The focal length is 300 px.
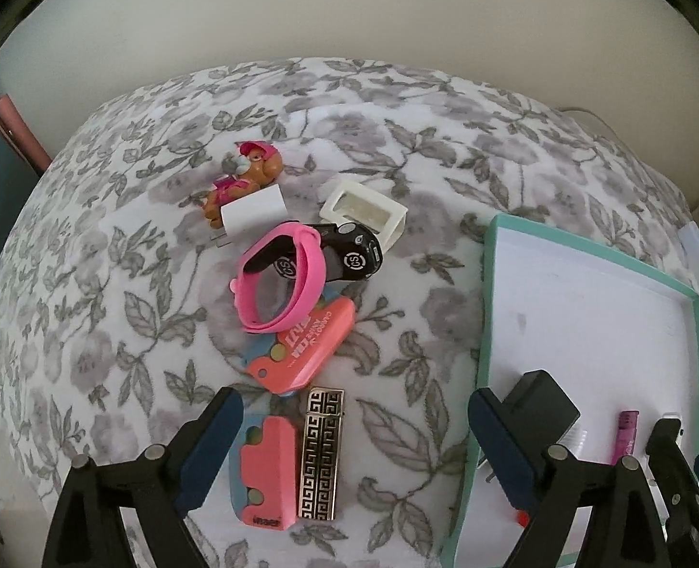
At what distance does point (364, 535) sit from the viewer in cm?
13.0

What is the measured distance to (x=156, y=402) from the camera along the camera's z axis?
0.168m

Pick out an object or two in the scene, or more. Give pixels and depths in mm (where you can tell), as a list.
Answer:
- gold patterned lighter (320, 452): 141 mm
- tray (595, 267): 183 mm
- coral case (263, 474): 132 mm
- pink band (280, 277)

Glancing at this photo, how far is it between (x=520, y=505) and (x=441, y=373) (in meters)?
0.116

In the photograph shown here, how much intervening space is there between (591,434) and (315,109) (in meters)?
0.385

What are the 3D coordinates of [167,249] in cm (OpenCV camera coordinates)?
(-15.8, -3.3, 22.0)

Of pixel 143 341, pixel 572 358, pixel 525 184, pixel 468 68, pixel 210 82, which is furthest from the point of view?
pixel 210 82

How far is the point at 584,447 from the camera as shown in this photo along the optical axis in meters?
0.134

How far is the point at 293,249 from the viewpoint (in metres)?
0.164

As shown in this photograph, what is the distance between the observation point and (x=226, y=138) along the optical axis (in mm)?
274

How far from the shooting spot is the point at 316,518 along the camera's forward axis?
0.410ft

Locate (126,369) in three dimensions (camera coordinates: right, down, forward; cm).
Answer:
(-17.8, 6.3, 17.8)

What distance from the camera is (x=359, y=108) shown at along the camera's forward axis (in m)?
0.275

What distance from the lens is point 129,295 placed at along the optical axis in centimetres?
20.5

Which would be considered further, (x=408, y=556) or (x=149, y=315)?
(x=149, y=315)

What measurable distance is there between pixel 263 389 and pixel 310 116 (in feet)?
0.858

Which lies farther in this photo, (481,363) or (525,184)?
(525,184)

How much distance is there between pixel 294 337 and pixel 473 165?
0.690 ft
